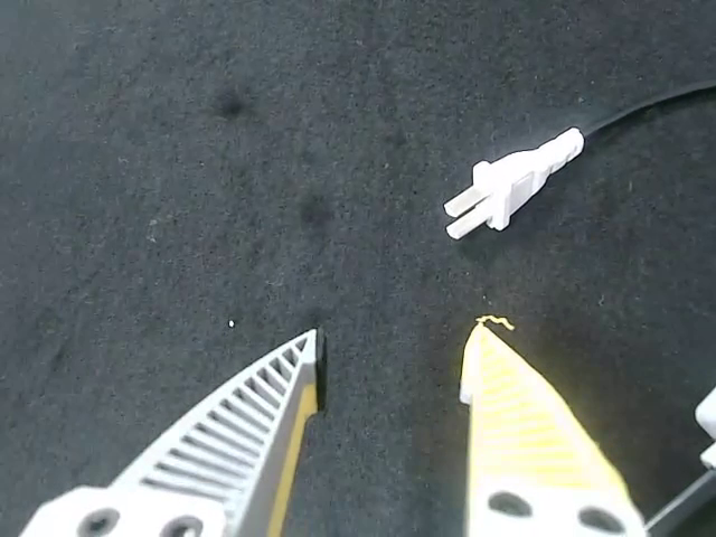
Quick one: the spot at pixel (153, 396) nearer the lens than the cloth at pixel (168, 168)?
yep
